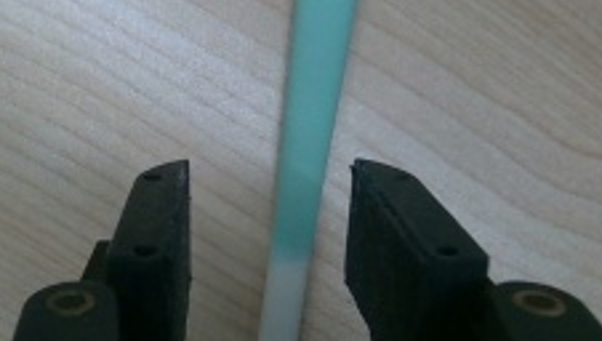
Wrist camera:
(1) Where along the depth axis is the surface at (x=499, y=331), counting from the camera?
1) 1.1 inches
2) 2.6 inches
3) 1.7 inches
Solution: 2) 2.6 inches
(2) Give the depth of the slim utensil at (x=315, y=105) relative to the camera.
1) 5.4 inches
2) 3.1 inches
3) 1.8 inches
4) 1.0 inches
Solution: 1) 5.4 inches
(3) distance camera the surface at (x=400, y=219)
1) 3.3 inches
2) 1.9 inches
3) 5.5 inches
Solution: 1) 3.3 inches
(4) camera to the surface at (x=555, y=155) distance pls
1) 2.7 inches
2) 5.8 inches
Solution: 2) 5.8 inches
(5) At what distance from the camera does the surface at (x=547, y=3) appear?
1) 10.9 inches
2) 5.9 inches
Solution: 2) 5.9 inches
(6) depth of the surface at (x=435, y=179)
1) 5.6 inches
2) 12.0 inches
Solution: 1) 5.6 inches
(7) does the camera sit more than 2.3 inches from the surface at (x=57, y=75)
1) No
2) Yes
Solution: 2) Yes
